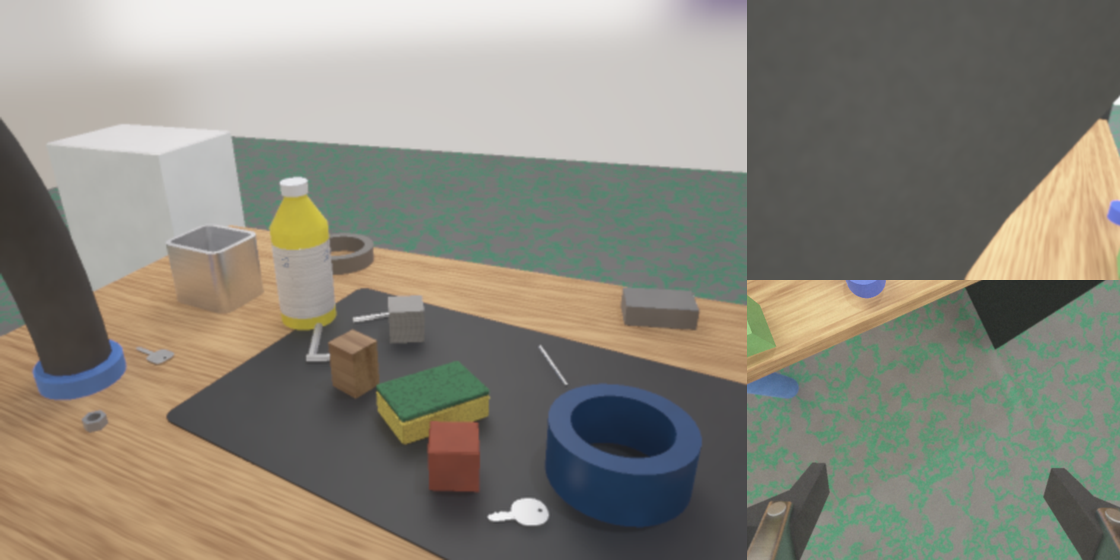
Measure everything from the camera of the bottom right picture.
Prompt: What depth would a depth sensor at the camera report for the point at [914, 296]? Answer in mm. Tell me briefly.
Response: I'd say 196 millimetres.

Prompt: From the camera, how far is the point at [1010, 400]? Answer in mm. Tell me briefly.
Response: Somewhere near 1199 millimetres.

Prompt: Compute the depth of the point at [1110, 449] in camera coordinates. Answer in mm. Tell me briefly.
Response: Around 1274 millimetres.

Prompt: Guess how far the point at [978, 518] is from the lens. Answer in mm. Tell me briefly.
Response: That's 1191 millimetres.

